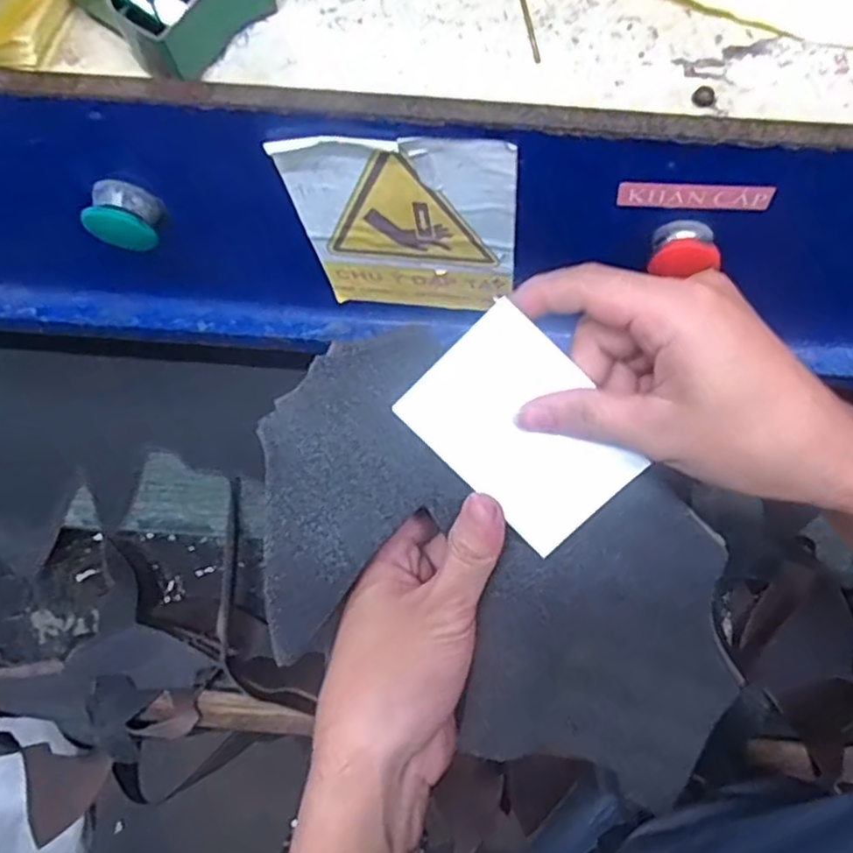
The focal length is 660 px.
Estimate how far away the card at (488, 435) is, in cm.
30.2
